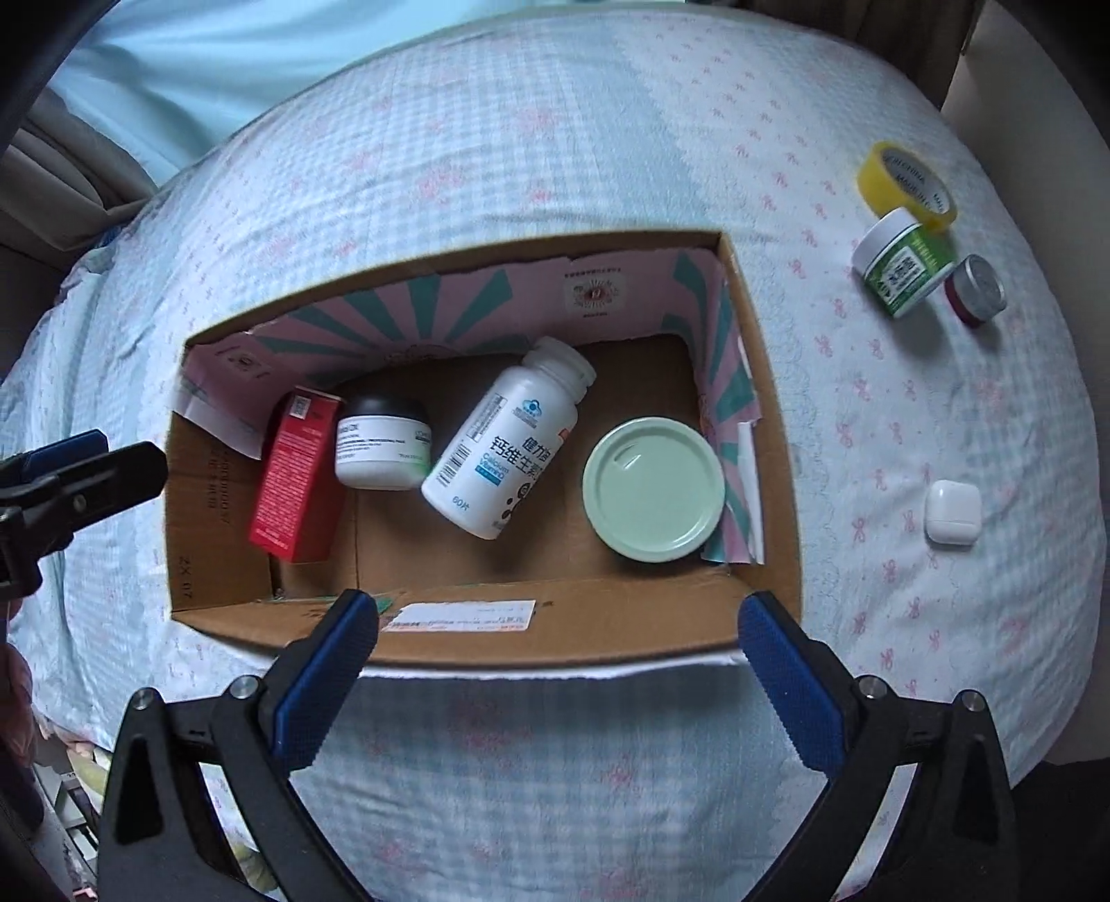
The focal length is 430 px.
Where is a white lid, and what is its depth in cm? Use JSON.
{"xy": [549, 355], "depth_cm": 20.8}
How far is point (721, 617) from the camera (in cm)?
14.5
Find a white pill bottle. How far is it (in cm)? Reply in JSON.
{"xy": [506, 443], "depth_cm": 19.7}
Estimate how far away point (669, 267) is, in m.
0.17
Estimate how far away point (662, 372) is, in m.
0.23
